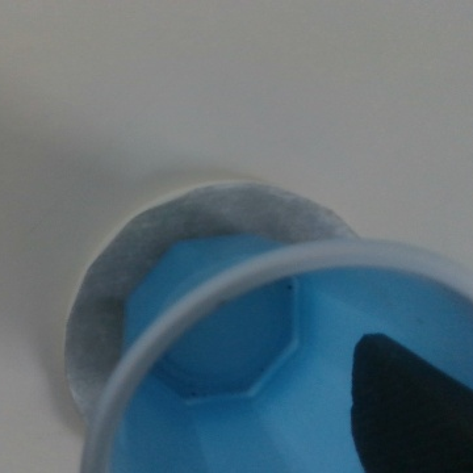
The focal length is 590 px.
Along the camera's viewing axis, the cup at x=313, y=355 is 16.0cm out.
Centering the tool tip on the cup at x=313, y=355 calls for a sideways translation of 3.7cm to the right.
